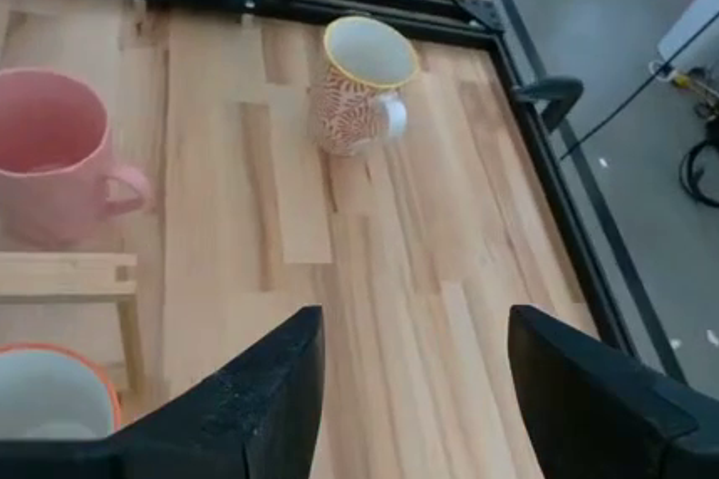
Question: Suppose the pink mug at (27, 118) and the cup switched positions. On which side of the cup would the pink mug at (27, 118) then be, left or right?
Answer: right

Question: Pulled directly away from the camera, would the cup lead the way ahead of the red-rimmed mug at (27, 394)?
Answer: yes

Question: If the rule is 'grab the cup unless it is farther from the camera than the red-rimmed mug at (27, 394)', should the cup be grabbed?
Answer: no

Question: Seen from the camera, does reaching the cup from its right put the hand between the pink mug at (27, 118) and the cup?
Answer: no

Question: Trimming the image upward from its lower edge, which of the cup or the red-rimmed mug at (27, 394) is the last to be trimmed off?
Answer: the cup

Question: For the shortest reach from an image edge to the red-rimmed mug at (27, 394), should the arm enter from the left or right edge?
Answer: left

